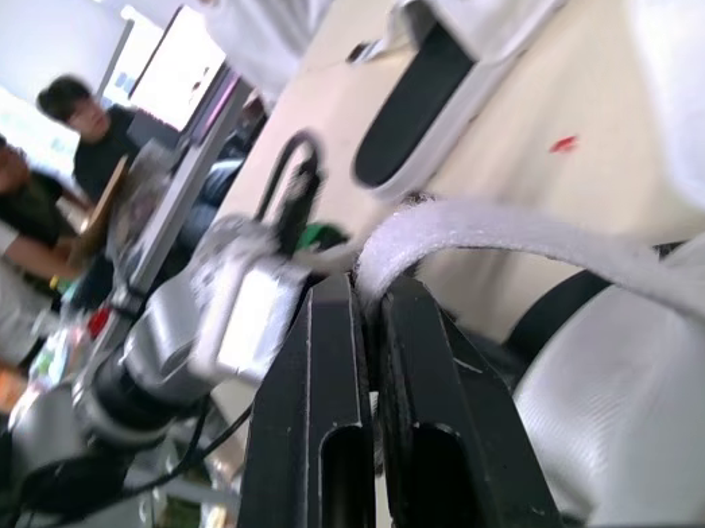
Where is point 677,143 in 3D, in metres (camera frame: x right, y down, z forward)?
(0.130, -0.048, 0.213)

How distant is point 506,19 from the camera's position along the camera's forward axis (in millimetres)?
312

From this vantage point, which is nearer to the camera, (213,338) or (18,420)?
(213,338)

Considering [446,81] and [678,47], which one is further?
[446,81]

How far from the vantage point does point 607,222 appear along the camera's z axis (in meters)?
0.223

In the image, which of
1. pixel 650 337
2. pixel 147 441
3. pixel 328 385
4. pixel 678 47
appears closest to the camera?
pixel 328 385

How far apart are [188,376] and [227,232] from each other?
86mm

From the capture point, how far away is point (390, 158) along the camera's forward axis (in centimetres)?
35.4

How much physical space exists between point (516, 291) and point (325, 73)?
45.4 centimetres

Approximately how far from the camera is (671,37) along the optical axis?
0.238 meters

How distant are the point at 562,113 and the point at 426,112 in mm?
93

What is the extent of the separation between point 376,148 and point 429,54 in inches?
3.07

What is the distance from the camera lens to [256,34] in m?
1.257

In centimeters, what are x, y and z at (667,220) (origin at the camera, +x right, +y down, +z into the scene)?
(11.8, -1.6, 20.1)

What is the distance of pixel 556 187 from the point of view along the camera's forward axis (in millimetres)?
256

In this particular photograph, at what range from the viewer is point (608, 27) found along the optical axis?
0.911 ft

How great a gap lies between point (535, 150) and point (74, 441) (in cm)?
32.1

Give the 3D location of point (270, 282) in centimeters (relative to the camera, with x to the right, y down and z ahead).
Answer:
(-2.9, 0.6, 18.2)

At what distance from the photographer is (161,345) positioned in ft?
0.931

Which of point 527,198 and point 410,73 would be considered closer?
point 527,198

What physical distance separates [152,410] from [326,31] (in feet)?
1.836

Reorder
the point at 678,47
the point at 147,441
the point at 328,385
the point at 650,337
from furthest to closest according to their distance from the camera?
the point at 147,441
the point at 678,47
the point at 650,337
the point at 328,385

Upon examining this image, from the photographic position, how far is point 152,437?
329 mm
